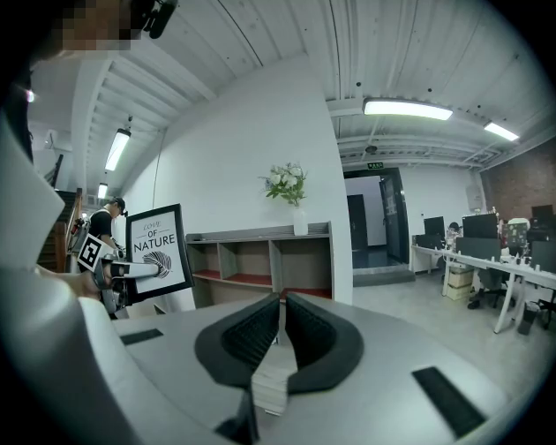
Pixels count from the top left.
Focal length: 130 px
Q: From the camera, how far is the point at <385, 199> (feet)? Roughly is fine.
A: 9 ft.
Q: From the camera, how far is the point at <211, 250> (feet)? Roughly is fine.
A: 3 ft.
Q: From the camera, how far is the point at <393, 303> (feet)? Roughly is fine.
A: 5 ft.
Q: From the camera, how far is the point at <386, 148> (feet)? Roughly is fine.
A: 7 ft.
Q: From the camera, how far is the point at <341, 142> (feet)? Roughly is fine.
A: 6 ft.
Q: The point at <259, 346> further away than the point at <248, 198>?
A: No.
Q: Not the pixel distance, the real one: how far is the point at <211, 250> from the point at <393, 303> (feet)? Roughly is fine.
A: 9 ft.
